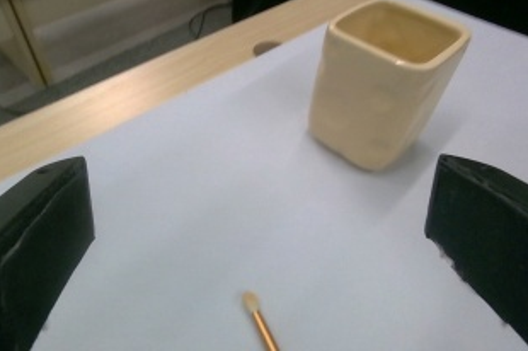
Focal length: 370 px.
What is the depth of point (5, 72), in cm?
152.2
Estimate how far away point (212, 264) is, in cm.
25.8
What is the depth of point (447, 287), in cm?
24.7
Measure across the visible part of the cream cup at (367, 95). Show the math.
Physical span ≈ 12.9 cm
Endpoints: (339, 153), (412, 7)
Span in pixels = √((412 − 339)² + (153 − 7)²) = 163 px
